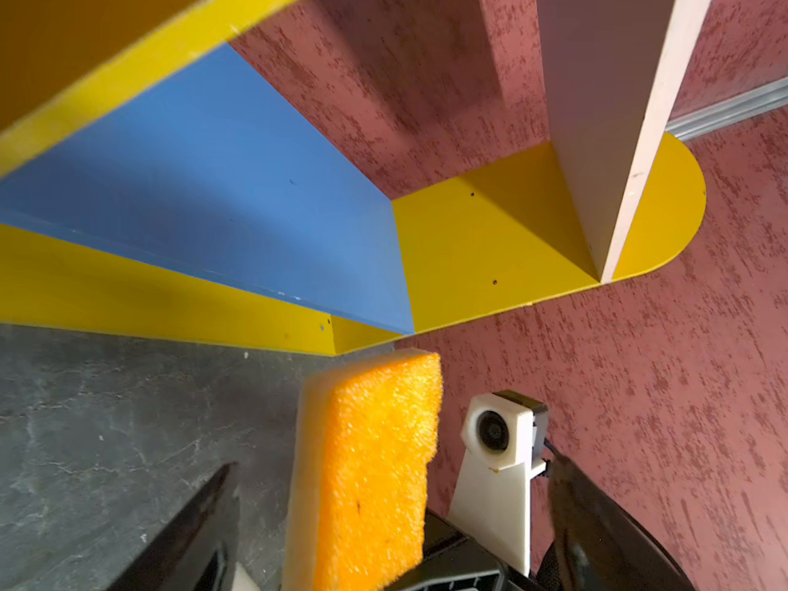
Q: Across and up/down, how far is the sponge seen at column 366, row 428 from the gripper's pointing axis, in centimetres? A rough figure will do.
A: 1 cm to the left, 3 cm down
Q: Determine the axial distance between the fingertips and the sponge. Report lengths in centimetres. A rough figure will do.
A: 4 cm
